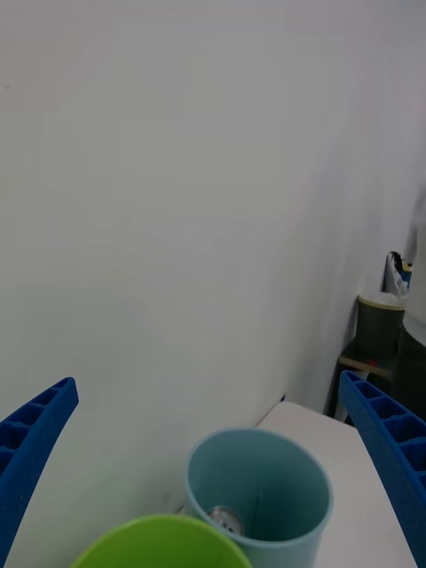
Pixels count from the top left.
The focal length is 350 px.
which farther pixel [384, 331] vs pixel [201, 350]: pixel [384, 331]
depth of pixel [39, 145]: 26.9 centimeters
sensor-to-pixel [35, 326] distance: 30.1 centimeters
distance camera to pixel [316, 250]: 87.0 centimeters
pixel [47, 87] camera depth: 26.4 centimeters
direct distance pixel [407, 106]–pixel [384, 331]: 91.6 centimeters
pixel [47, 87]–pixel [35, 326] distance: 19.2 centimeters
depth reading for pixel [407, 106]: 137.9 centimeters
